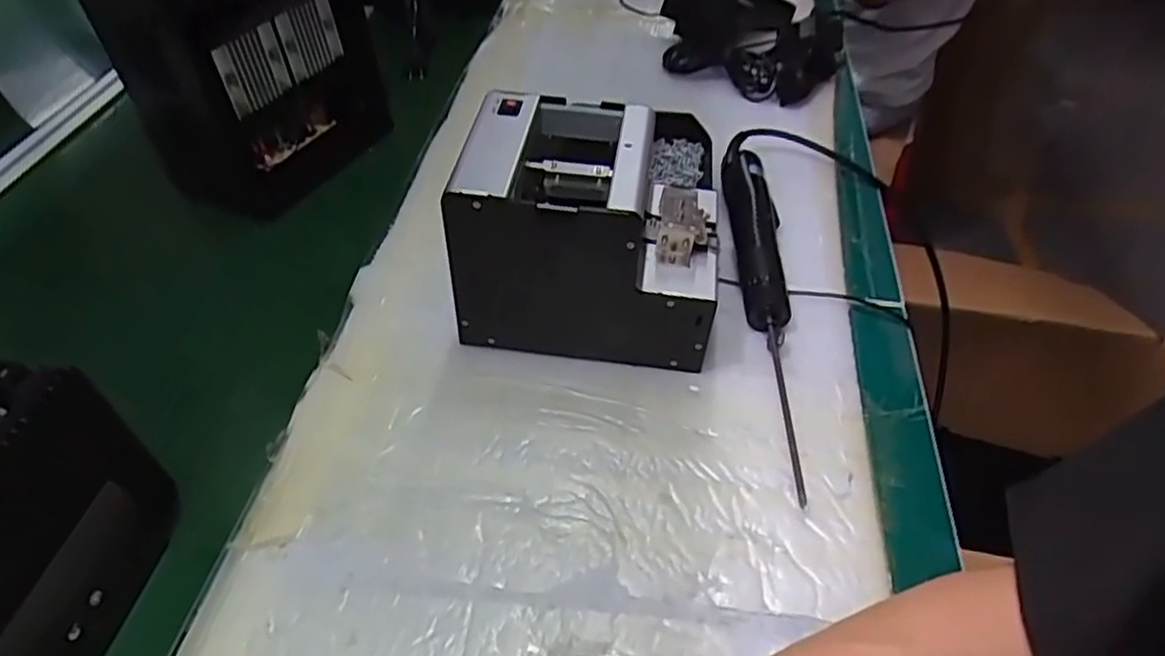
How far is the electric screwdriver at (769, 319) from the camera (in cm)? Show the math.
Edges: (738, 137), (804, 508)
Real span across the view ≈ 29.4 cm
Span in the image = √((804 − 738)² + (508 − 137)²) = 377 px
Focal length ≈ 720 px
Depth = focal length × real span / span in the image = 720 × 29.4 / 377 = 56.1 cm
